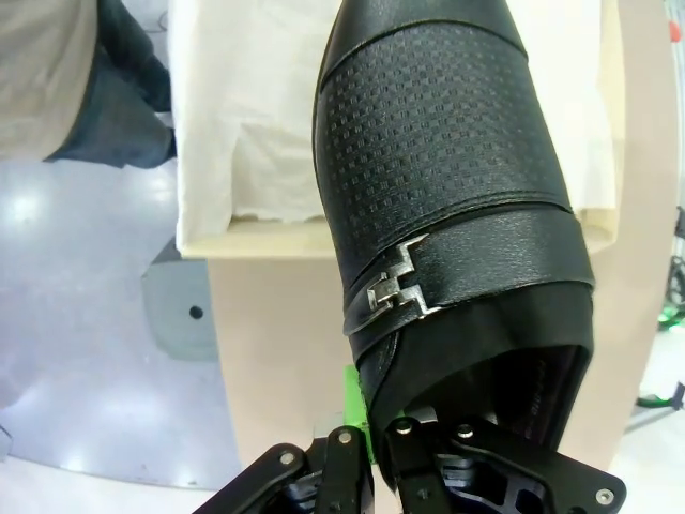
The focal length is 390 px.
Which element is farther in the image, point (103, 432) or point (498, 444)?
point (103, 432)

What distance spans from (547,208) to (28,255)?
5.443 ft

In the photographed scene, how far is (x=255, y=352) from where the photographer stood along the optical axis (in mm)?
385

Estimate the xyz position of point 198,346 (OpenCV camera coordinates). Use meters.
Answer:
(-0.371, 0.167, 0.884)

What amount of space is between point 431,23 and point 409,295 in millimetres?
86

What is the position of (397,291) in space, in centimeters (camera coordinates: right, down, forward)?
(1.2, 0.4, 10.0)

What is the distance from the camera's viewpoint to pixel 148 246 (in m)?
1.18

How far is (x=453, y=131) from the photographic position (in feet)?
0.33

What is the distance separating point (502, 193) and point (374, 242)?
3.8 cm

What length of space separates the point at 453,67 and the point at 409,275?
0.208ft

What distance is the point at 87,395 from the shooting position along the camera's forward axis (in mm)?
1320

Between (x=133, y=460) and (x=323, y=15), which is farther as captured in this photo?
(x=133, y=460)

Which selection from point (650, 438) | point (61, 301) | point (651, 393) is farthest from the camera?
point (650, 438)

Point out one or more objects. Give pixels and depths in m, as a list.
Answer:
- held shoe [438, 161]: 0.099 m

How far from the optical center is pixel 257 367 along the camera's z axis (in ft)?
1.28

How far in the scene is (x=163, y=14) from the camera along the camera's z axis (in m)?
0.93

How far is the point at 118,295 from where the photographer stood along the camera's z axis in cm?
121.4

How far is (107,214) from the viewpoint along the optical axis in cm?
113.4
